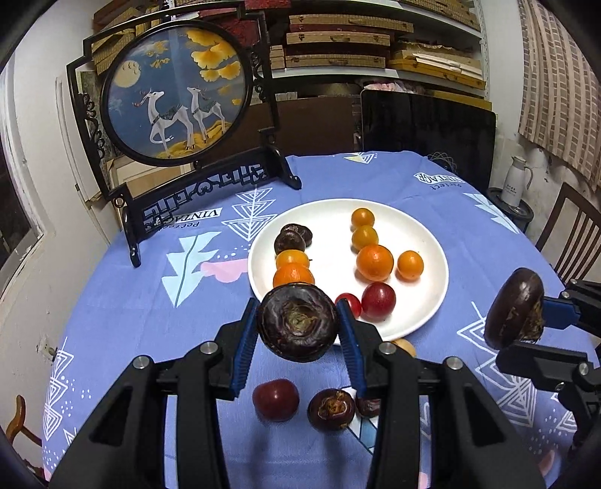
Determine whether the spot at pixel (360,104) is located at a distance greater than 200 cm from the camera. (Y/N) N
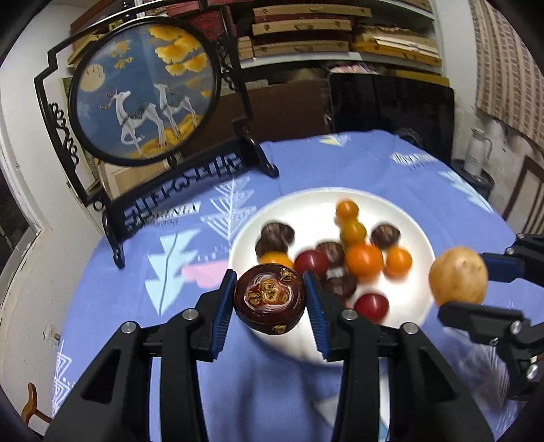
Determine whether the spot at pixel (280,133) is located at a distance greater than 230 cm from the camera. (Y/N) N
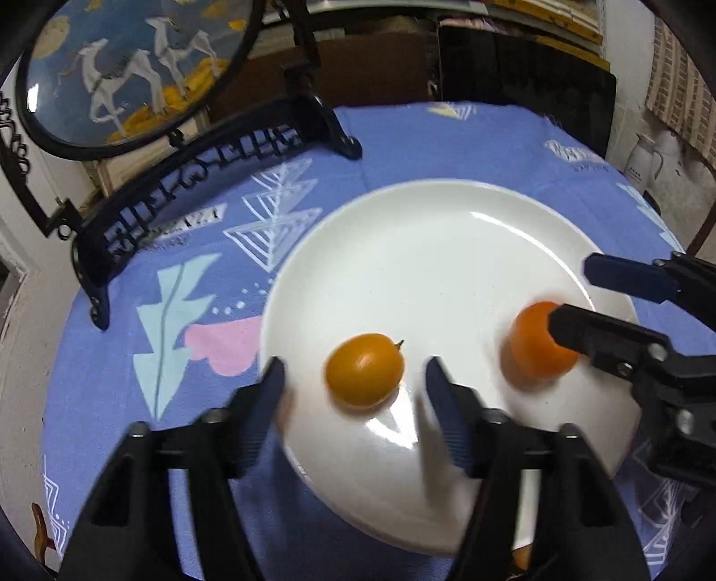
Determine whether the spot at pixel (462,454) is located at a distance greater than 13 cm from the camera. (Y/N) N
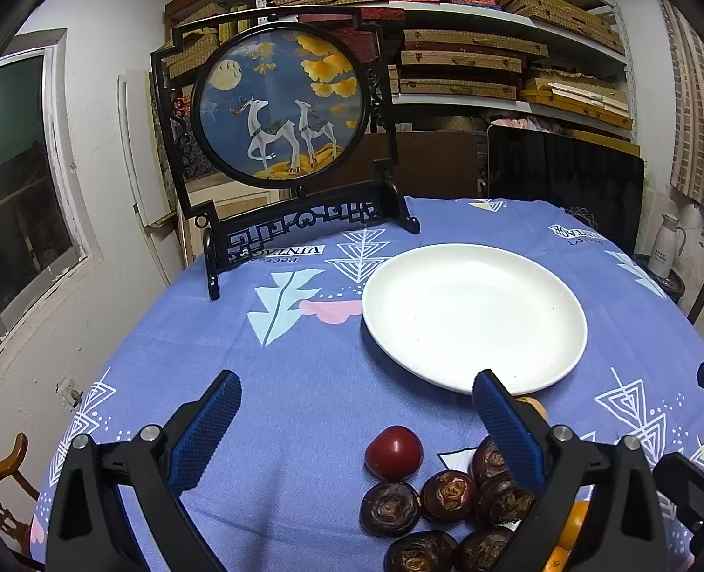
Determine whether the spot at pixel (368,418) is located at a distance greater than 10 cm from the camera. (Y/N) Y
